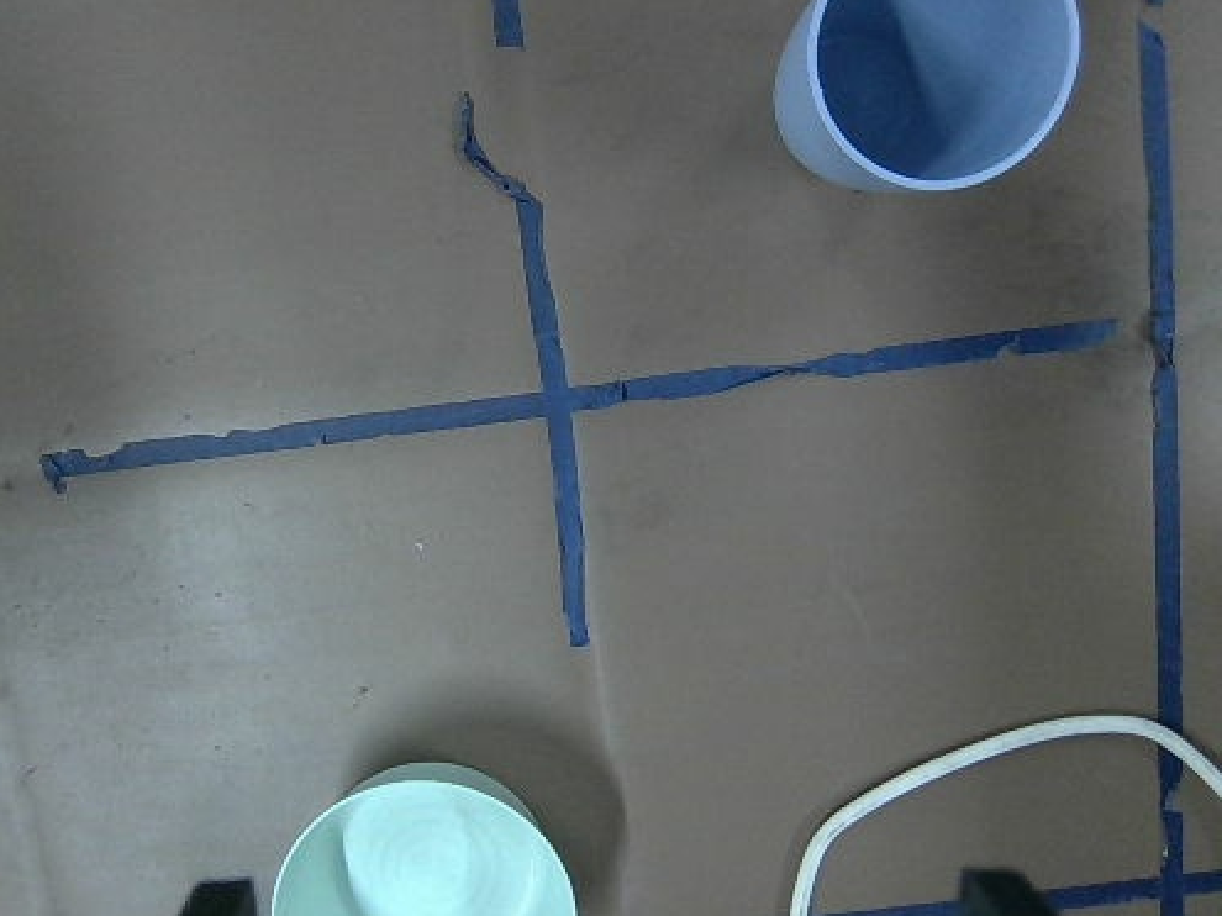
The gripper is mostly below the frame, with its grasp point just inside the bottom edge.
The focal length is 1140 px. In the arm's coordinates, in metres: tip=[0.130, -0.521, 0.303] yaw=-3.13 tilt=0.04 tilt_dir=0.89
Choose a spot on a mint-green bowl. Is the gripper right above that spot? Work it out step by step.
Mint-green bowl: pixel (428, 909)
Going straight down, the gripper lands at: (567, 538)
Gap right in the image ~ -0.061 m
Gap up in the image ~ -0.162 m
Image right, in the arm's axes = (cos(yaw), sin(yaw)) = (cos(-3.13), sin(-3.13)) = (-1.000, -0.012)
Image up, in the arm's axes = (-sin(yaw), cos(yaw)) = (0.012, -1.000)
Move = gap right * image right + gap up * image up = -0.061 * (-1.000, -0.012) + (-0.162) * (0.012, -1.000) = (0.059, 0.163) m
Goal = tip + move = (0.130, -0.521) + (0.059, 0.163) = (0.189, -0.358) m
Distance to move = sqrt(0.059**2 + 0.163**2) = 0.173 m
Lined up (within 0.02 m)? 0.173 >= 0.02, so no
